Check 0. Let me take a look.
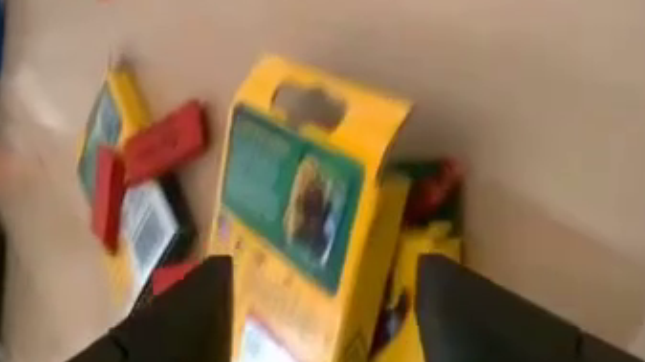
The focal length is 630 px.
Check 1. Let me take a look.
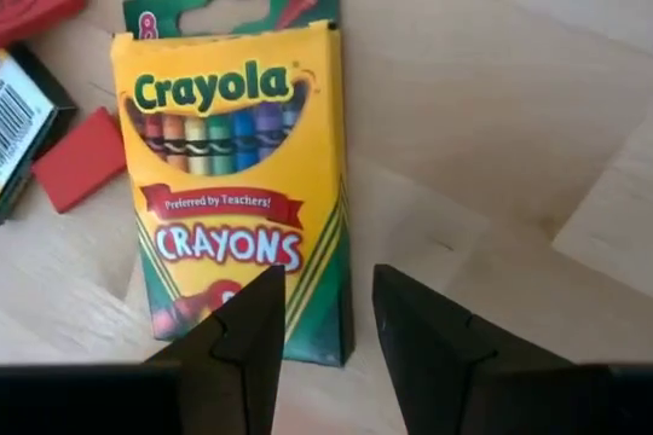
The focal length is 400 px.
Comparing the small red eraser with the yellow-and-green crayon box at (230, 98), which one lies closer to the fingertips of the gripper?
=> yellow-and-green crayon box
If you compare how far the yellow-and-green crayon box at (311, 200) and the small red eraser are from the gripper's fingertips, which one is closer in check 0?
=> yellow-and-green crayon box
